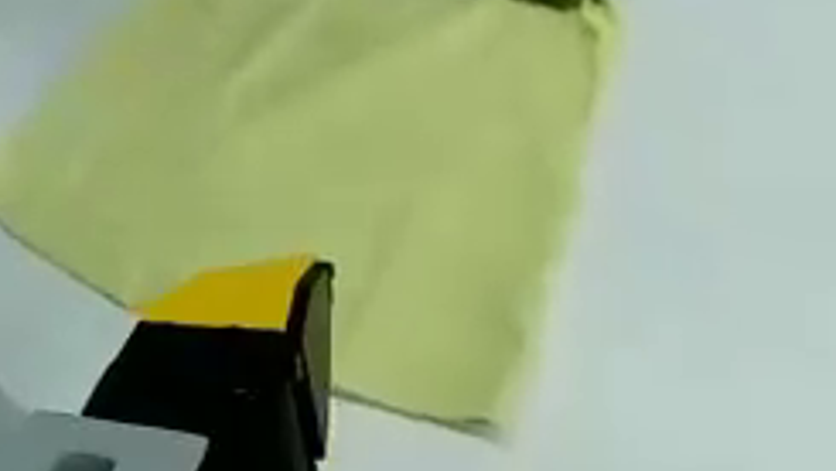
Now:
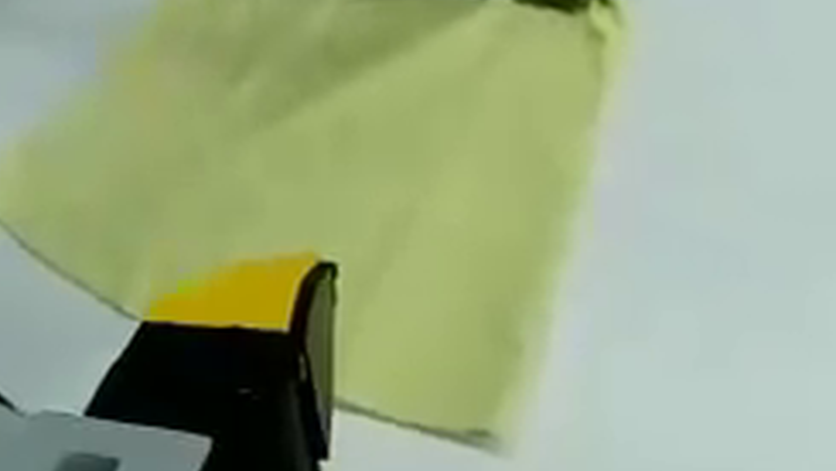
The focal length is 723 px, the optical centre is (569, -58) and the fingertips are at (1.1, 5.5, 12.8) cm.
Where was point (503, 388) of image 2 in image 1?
[503, 376]
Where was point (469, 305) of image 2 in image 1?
[466, 296]
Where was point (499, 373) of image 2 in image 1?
[499, 361]
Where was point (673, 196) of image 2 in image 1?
[666, 192]
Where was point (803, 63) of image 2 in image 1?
[792, 65]
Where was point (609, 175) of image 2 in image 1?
[601, 175]
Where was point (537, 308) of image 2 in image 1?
[535, 301]
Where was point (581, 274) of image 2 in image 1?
[577, 272]
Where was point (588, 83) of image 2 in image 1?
[581, 81]
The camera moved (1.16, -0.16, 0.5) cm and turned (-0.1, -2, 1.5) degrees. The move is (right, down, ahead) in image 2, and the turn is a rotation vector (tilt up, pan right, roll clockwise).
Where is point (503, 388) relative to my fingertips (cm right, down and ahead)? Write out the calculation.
Match in image 1: (503, 376)
Lens distortion: large, but it mostly cancels out here
Without the rotation = (503, 376) rotated by (0.1, 2, -1.5) degrees = (540, 375)
Parallax in x = 540 - 503 = 37 px
Pixels from centre = 540 - 569 = -29 px
Depth = (focal length × move right - pixels from centre × move ahead) / parallax = (723 × 1.16 - (-29) × 0.5) / 37 = (838.68 - (-14.5)) / 37 = 853.18 / 37 = 23.1 cm
Right of the camera ≈ -2.4 cm
Down from the camera ≈ 16.5 cm
From the fingertips = (right, down, depth) - fingertips = (-2.4, 16.5, 23.1) - (1.1, 5.5, 12.8) = (-3.5, 11.0, 10.3) cm
Would the fingertips close on that exact spot? no
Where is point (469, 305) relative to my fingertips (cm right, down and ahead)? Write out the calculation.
Match in image 1: (466, 296)
Lens distortion: large, but it mostly cancels out here
Without the rotation = (466, 296) rotated by (0.1, 2, -1.5) degrees = (501, 295)
Parallax in x = 501 - 469 = 32 px
Pixels from centre = 501 - 569 = -68 px
Depth = (focal length × move right - pixels from centre × move ahead) / parallax = (723 × 1.16 - (-68) × 0.5) / 32 = (838.68 - (-34)) / 32 = 872.68 / 32 = 27.3 cm
Right of the camera ≈ -4.2 cm
Down from the camera ≈ 15.1 cm
From the fingertips = (right, down, depth) - fingertips = (-4.2, 15.1, 27.3) - (1.1, 5.5, 12.8) = (-5.3, 9.6, 14.5) cm
Would the fingertips close on that exact spot? no
